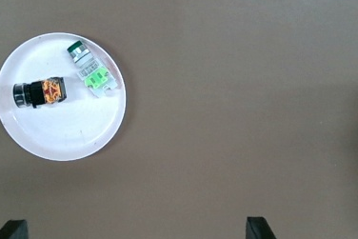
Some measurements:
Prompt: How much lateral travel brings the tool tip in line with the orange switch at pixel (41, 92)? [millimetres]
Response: It's 159 mm to the left.

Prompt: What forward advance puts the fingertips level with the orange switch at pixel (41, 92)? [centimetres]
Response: 35.0 cm or so.

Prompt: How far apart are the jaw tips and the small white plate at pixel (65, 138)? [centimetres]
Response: 40.8 cm away.

